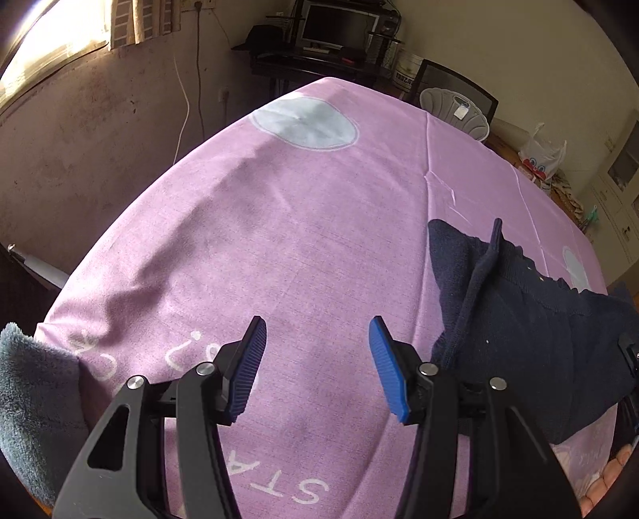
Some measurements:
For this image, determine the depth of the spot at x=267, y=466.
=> The distance from the camera to the spot at x=267, y=466 is 10.7 centimeters.
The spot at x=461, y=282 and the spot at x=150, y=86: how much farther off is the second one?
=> Relative to the camera, the spot at x=150, y=86 is deeper than the spot at x=461, y=282 by 46.0 centimeters.
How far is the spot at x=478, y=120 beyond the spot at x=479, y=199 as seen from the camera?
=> Seen from the camera, the spot at x=478, y=120 lies further off than the spot at x=479, y=199 by about 52.9 centimeters.
